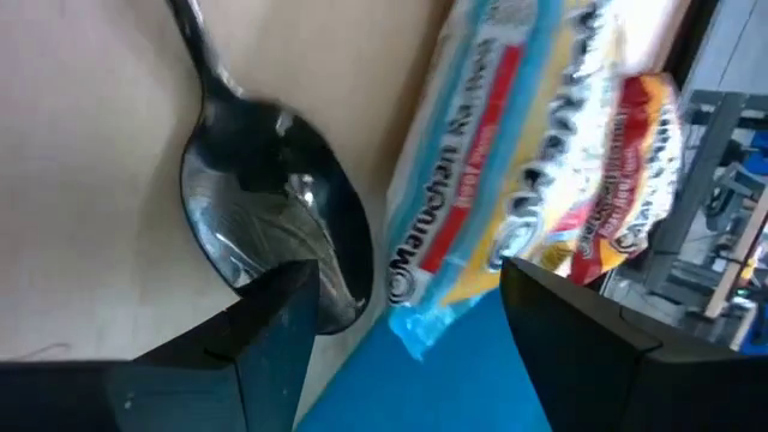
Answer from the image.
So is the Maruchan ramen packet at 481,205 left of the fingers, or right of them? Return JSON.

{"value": "right"}

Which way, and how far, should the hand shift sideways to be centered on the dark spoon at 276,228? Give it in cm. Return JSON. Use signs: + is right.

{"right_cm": -3.9}

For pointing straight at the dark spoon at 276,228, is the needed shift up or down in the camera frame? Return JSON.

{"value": "up"}

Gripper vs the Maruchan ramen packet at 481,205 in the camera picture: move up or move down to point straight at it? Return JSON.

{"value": "up"}

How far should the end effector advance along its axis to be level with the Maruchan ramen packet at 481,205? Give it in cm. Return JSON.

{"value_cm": 1.1}

